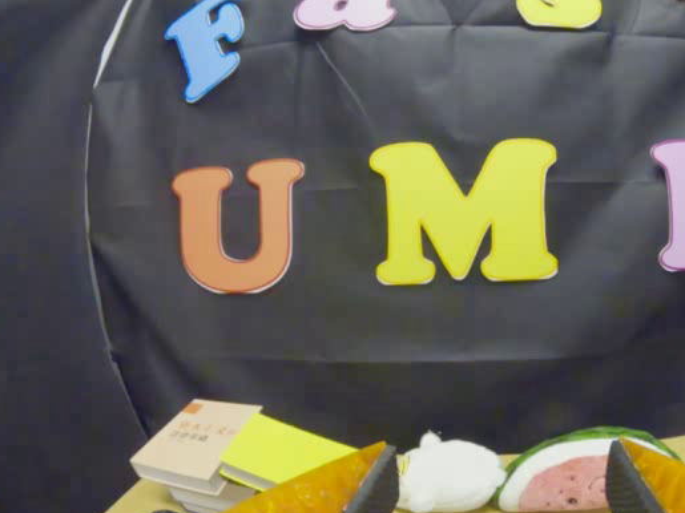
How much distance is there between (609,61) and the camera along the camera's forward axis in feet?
2.204

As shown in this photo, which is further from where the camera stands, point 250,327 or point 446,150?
point 250,327

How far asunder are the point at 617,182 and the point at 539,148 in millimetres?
174

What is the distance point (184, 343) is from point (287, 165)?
0.532 m

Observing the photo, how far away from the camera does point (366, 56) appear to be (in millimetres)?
828

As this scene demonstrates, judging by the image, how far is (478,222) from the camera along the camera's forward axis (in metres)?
0.776

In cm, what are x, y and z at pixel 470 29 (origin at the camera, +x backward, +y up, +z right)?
(-76.0, 55.3, 21.6)

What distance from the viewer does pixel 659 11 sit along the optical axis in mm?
614

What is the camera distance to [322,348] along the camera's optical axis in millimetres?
877

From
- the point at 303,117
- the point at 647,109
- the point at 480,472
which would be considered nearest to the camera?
the point at 480,472

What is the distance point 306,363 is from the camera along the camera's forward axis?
35.05 inches

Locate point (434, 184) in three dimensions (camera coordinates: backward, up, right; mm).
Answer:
(-800, 160, 170)

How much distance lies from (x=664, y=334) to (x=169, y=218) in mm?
1155

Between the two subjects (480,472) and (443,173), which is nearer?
(480,472)

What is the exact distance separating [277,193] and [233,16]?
605 millimetres

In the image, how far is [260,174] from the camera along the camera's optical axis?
0.920 m

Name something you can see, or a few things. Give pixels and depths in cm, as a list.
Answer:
- white plush toy [447, 476]: 52.2 cm
- watermelon slice [563, 477]: 45.0 cm

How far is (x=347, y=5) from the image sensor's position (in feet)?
2.785
